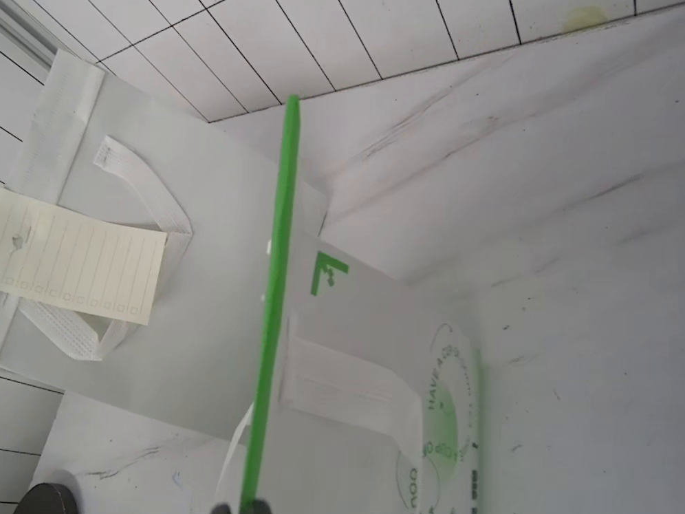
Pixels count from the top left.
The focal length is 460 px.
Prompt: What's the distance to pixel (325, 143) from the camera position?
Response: 0.498 m

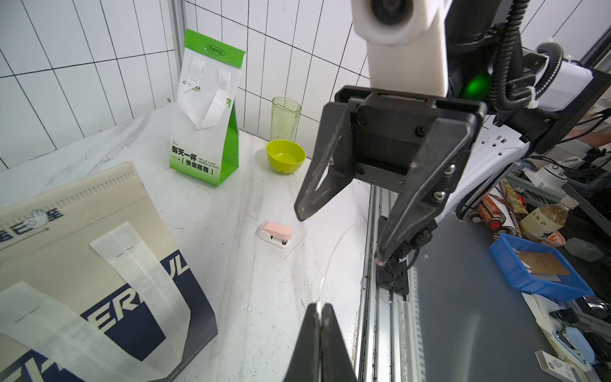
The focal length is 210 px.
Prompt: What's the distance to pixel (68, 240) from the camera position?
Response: 0.136 m

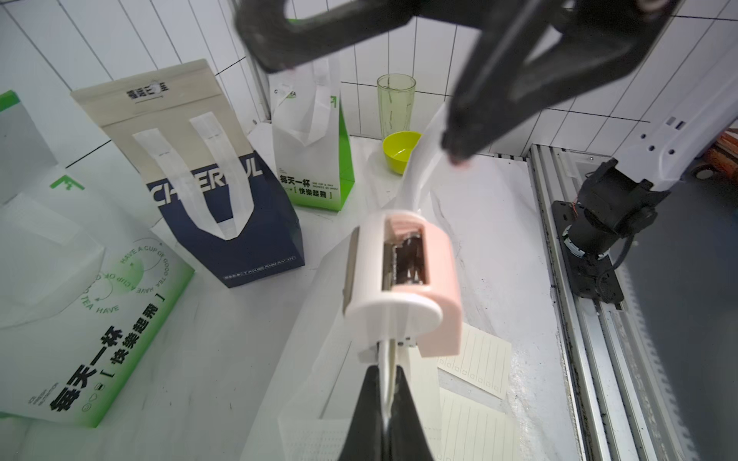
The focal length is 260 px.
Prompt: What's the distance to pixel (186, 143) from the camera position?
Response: 0.278 m

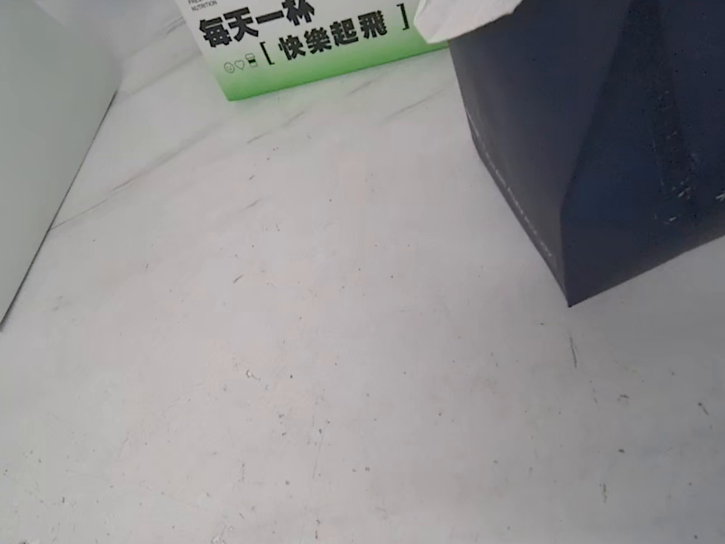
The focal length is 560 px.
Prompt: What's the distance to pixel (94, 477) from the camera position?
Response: 0.313 m

